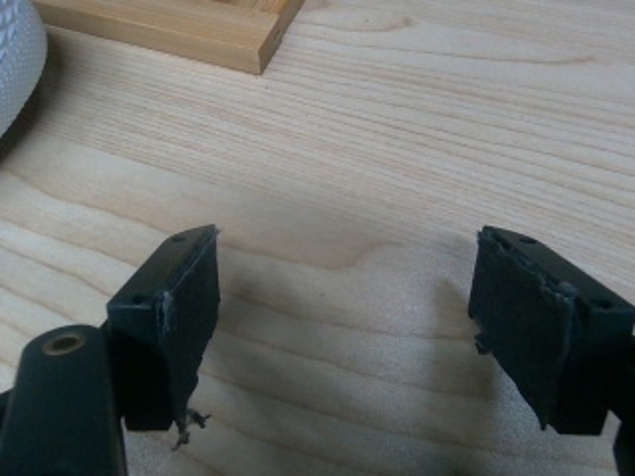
**Question:** Which lies at a shorter distance from the camera: the surface at (495, 60) or the surface at (195, 344)? Reply in plain English.
**Answer:** The surface at (495, 60) and the surface at (195, 344) differ in depth, and the closer of them is the surface at (195, 344).

**Question:** Between the surface at (30, 252) and the surface at (10, 189), how far is it, in inches? No need to be exact. Reply in plain English.
**Answer:** Measured in 3D, the distance from the surface at (10, 189) to the surface at (30, 252) is 1 inch.

**Question:** Hey, which is nearer the camera, the surface at (201, 447) or the surface at (30, 252)? Reply in plain English.
**Answer:** Looking at the surface at (201, 447) and the surface at (30, 252), the camera sits closer to the surface at (201, 447).

**Question:** What's the 3D distance the surface at (495, 60) to the surface at (306, 437), in inches? No need to be exact. Reply in plain English.
**Answer:** distance from the surface at (495, 60) to the surface at (306, 437) is roughly 5 inches

**Question:** For this image, determine the depth of the surface at (530, 183). Give it in inches. No need to be exact. Reply in plain English.
**Answer:** Looking through the camera, the surface at (530, 183) is about 5 inches away.

**Question:** distance camera the surface at (10, 189)
Give it in inches. No need to be exact. Reply in plain English.
**Answer:** The surface at (10, 189) sits 5 inches from the camera.

**Question:** Along the viewing direction, how far away is the surface at (306, 437), in inches? No need to be exact. Reply in plain English.
**Answer:** The range from the camera to the surface at (306, 437) is 4 inches.

**Question:** Tell me the distance between the surface at (530, 183) and the surface at (201, 447). Give it in inches. No need to be exact. Reply in plain English.
**Answer:** The surface at (530, 183) and the surface at (201, 447) sit about 4 inches from each other.

